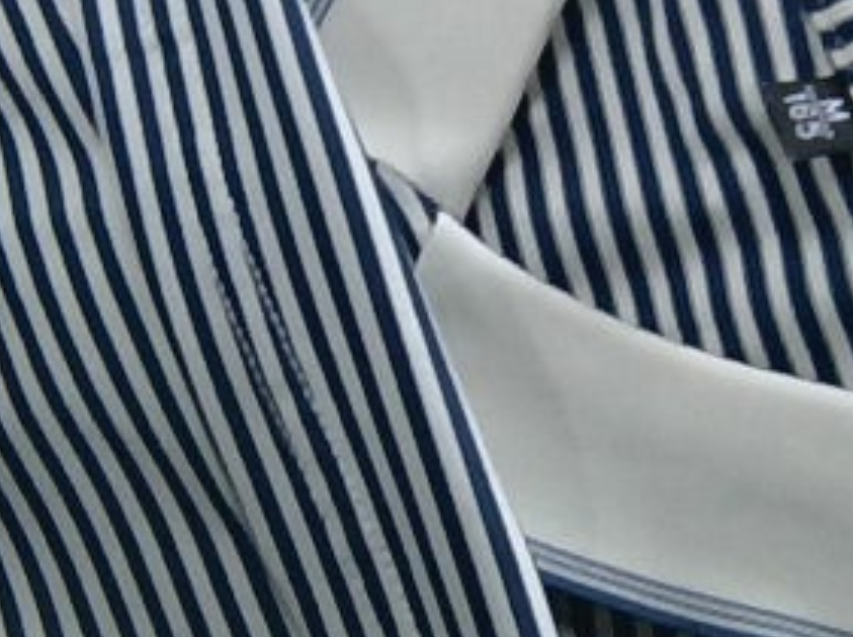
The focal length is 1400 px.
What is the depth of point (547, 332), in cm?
22.8
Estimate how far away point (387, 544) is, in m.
0.22
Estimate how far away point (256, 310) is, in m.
0.23
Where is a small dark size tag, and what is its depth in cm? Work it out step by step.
Position in the image: (815, 116)
Opposite edges: (812, 80), (823, 155)
Apparent span = sqrt((823 - 812)^2 + (155 - 80)^2) = 76 px
Physical span: about 1.2 cm
Distance = focal length * physical span / apparent span = 1400 * 1.2 / 76 = 22.1 cm
